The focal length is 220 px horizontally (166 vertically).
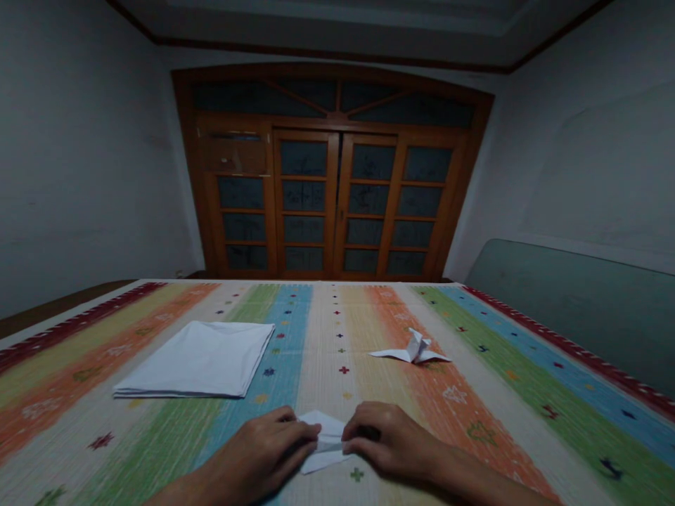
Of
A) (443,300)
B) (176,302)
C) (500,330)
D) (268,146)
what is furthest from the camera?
(268,146)

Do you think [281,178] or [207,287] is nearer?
[207,287]

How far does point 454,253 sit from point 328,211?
1516mm

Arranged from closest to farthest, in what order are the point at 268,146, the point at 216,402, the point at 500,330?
the point at 216,402 → the point at 500,330 → the point at 268,146

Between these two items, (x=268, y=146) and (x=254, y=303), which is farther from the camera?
(x=268, y=146)

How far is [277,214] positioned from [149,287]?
161.1cm

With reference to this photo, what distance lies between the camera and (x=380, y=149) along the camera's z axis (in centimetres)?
195.5

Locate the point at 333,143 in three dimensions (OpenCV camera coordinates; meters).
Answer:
(-0.029, -1.243, 1.884)

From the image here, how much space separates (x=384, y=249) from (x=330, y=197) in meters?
0.93

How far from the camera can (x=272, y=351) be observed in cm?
48.8

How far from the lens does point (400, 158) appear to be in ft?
6.51

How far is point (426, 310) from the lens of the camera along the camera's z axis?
27.98 inches

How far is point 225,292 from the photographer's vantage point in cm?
78.9

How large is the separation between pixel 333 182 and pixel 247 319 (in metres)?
1.85

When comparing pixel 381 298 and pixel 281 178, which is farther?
pixel 281 178

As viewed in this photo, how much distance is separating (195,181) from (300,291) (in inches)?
77.00

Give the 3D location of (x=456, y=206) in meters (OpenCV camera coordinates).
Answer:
(1.250, -0.638, 2.270)

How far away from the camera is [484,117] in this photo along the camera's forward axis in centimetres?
195.2

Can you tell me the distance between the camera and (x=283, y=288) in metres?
0.84

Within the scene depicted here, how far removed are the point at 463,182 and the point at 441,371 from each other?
91.91 inches

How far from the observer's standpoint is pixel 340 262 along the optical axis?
2.47 meters

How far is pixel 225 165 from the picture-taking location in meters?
1.95

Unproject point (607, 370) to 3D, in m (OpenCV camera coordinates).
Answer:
(0.625, 0.361, 0.491)
